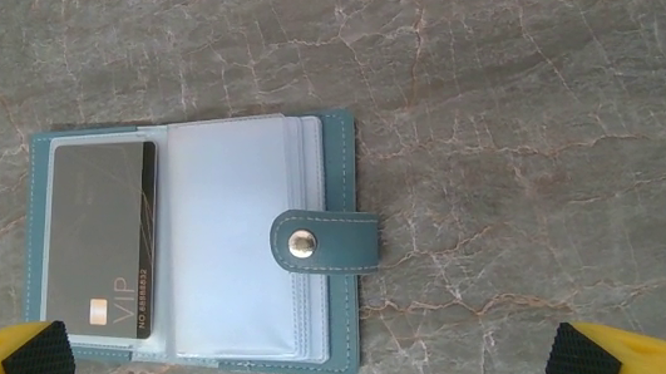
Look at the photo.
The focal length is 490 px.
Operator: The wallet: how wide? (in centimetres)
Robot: Around 10.2 cm.
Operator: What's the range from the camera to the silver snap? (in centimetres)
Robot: Around 17.0 cm.
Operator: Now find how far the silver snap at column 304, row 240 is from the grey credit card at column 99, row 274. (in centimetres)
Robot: Around 10.4 cm.
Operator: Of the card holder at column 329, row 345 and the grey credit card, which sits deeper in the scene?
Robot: The grey credit card.
